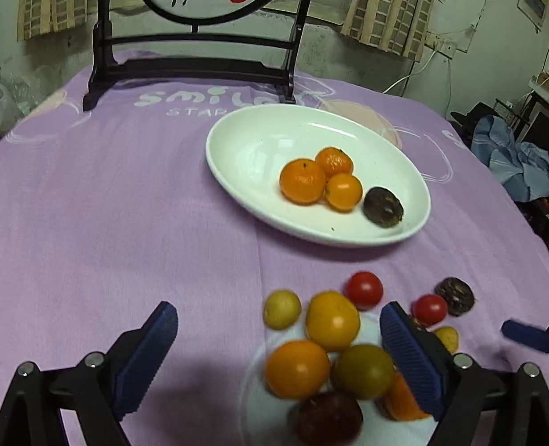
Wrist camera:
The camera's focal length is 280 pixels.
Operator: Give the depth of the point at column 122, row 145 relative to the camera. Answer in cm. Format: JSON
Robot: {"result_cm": 28.1}
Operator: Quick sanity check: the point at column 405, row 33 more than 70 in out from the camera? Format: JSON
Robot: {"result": false}
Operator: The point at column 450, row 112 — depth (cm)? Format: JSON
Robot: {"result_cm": 105.5}
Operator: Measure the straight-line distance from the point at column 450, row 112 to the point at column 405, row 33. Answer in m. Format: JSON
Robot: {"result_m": 0.514}
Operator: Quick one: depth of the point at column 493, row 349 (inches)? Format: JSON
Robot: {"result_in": 7.3}
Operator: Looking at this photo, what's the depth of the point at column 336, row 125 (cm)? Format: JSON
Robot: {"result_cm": 37.4}
